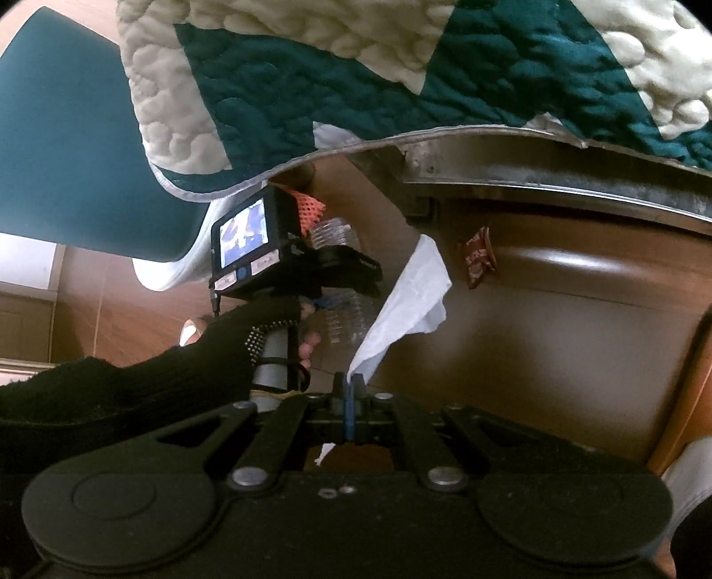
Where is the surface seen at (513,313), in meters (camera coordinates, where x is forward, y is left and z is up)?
(0.314, -0.169, -0.010)

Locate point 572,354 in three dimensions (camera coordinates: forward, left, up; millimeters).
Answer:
(276, -223, -51)

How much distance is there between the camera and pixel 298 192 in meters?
0.452

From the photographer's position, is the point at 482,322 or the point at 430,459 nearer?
the point at 430,459

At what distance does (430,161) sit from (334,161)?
22.3cm

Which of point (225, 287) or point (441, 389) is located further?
point (441, 389)

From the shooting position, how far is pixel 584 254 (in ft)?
0.915

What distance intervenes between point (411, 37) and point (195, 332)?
53.2 centimetres

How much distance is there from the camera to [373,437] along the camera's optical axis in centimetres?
9.5

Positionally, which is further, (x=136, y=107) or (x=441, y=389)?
(x=441, y=389)

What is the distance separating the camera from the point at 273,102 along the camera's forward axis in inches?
6.18

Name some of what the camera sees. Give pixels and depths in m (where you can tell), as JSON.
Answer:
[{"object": "white tissue", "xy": [410, 303]}, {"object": "wrapper", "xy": [479, 258], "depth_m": 0.329}]

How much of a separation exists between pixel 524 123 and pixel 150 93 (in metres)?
0.207

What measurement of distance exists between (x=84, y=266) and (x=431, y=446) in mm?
1627

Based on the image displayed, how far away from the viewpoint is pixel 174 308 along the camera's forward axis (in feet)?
2.070

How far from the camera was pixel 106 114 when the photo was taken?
0.193 metres

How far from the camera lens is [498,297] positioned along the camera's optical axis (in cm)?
32.4

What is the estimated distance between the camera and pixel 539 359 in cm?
29.4
